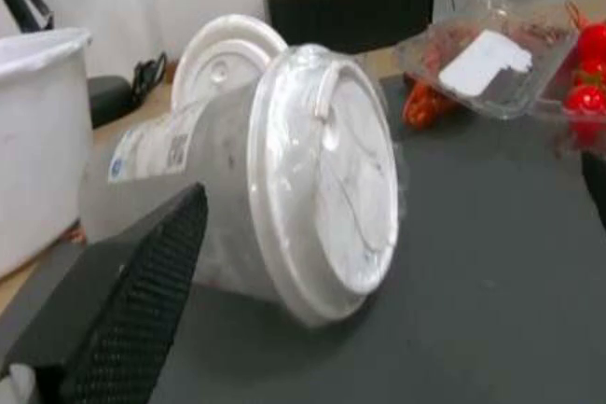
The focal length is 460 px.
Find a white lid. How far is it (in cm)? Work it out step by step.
Position in the image: (231, 50)
Edges: (175, 74), (276, 33)
Span in pixels = sqrt((276 - 175)**2 + (74 - 33)**2) = 109 px
Physical span ~ 7.0 cm
Distance from the camera = focal length * physical span / span in pixels = 460 * 7.0 / 109 = 29.5 cm
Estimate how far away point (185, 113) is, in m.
0.196
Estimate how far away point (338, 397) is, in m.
0.159
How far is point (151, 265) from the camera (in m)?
0.092
